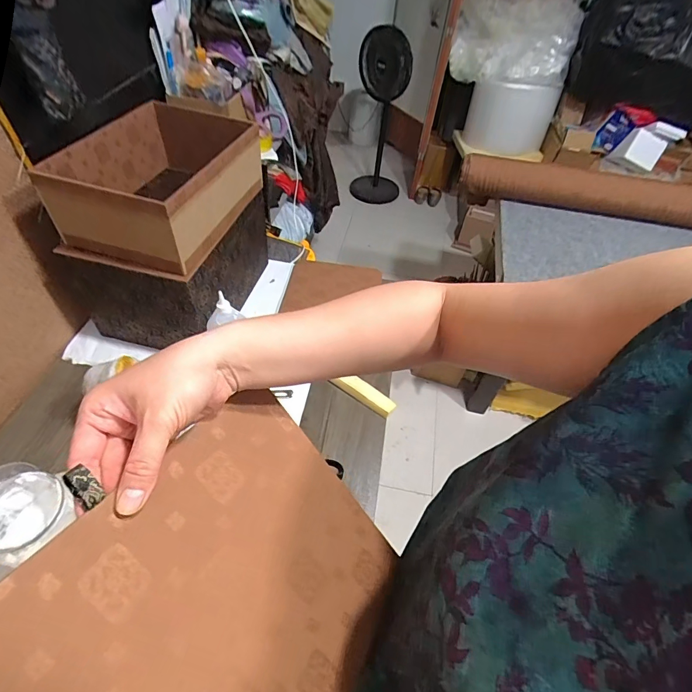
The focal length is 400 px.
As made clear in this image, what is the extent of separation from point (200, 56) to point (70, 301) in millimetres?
827

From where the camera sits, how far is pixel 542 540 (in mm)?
202

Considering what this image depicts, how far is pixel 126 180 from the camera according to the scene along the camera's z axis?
805 millimetres

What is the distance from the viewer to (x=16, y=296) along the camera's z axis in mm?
740

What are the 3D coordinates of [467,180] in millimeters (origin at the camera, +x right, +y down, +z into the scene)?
(450, -612, 1470)

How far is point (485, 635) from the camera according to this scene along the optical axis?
0.201 meters

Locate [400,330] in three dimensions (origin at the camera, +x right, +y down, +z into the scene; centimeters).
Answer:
(4.9, -1.4, 35.5)

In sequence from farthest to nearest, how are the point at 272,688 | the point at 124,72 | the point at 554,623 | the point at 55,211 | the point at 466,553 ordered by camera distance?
the point at 124,72 > the point at 55,211 > the point at 272,688 > the point at 466,553 > the point at 554,623

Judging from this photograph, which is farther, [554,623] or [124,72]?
[124,72]

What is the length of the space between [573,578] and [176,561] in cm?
23.4

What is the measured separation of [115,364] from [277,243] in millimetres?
850

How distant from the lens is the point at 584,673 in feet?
0.539

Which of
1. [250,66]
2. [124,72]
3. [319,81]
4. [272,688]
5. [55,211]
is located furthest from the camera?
[319,81]

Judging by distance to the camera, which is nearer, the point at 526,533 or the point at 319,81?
the point at 526,533

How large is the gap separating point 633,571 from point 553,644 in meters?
0.049

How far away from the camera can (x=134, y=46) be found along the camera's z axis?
1.085 metres

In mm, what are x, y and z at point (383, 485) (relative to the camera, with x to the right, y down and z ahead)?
(136, 503, 1436)

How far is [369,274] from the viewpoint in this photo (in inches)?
42.75

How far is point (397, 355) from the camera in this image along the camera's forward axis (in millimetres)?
364

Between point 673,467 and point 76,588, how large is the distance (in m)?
0.310

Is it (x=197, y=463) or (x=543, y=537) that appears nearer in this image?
(x=543, y=537)

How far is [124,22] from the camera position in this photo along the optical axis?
104.2 cm

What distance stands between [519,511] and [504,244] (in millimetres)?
1196
